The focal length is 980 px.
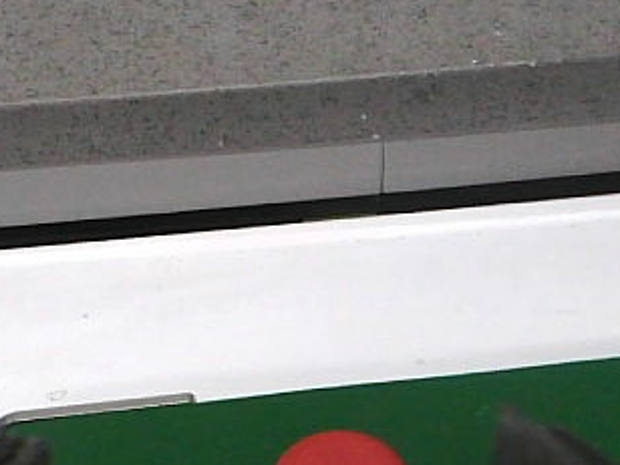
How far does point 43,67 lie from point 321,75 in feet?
0.499

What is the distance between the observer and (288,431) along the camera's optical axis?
0.375m

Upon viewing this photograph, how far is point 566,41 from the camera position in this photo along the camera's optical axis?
53.4 cm

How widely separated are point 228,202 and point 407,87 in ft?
0.414

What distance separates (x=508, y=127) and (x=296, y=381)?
0.189 m

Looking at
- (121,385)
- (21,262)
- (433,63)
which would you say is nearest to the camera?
(121,385)

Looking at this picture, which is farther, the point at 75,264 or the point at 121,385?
the point at 75,264

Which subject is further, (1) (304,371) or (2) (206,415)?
(1) (304,371)

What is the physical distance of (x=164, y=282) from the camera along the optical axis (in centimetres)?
54.2

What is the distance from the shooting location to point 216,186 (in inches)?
22.29

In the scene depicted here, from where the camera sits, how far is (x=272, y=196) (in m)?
0.576

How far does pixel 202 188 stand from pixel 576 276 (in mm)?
212

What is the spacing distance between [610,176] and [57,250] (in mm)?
326

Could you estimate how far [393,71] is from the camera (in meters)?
0.519

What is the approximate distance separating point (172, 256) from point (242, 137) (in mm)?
80

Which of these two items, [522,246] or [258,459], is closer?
[258,459]

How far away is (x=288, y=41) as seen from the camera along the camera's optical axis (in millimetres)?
546

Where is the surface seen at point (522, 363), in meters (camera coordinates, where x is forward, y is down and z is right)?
(0.488, 0.064, 0.104)

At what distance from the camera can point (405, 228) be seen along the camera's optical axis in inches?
22.46

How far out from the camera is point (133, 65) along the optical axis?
0.534 m

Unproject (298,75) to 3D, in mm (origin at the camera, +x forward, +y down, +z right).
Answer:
(521, -82, -6)

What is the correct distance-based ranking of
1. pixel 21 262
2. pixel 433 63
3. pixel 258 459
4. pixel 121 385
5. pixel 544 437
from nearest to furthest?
1. pixel 544 437
2. pixel 258 459
3. pixel 121 385
4. pixel 433 63
5. pixel 21 262

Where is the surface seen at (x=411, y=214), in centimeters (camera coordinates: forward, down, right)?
(58.2, -1.1, 5.9)
